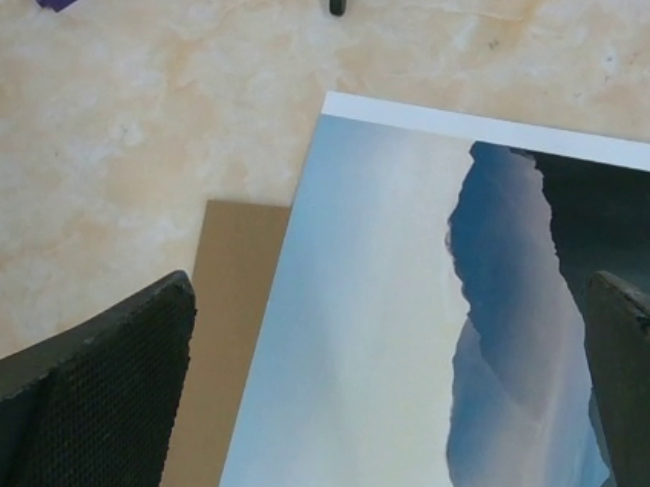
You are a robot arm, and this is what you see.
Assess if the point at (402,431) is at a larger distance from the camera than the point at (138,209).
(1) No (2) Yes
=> 1
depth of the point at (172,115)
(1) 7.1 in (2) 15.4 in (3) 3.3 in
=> 2
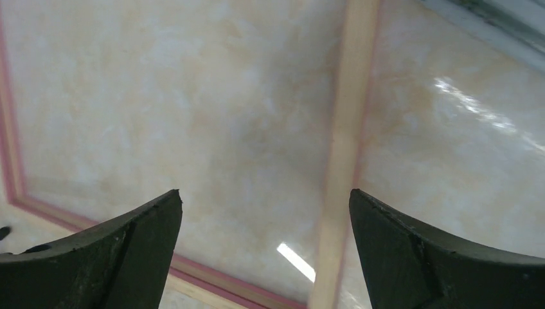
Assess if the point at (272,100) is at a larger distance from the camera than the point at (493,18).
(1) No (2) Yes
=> 2
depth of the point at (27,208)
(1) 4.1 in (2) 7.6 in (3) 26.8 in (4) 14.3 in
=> 4
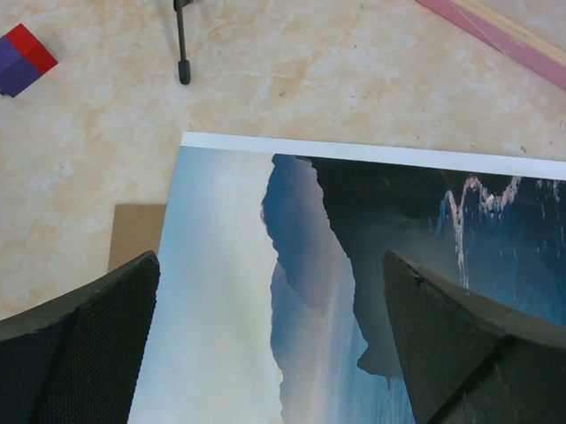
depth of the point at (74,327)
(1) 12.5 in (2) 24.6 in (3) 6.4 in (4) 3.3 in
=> 4
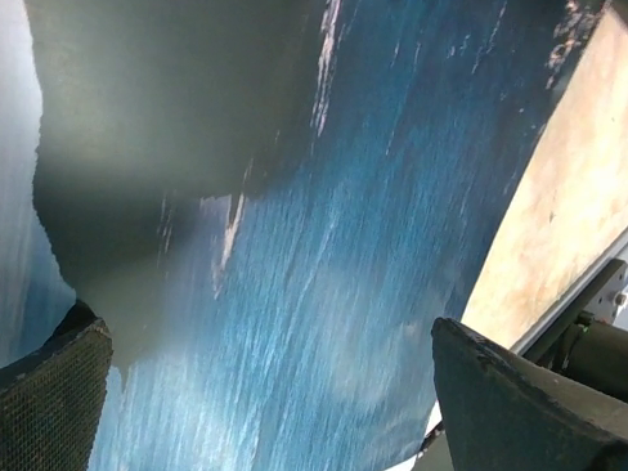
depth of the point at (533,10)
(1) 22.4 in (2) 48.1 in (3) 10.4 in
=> 3
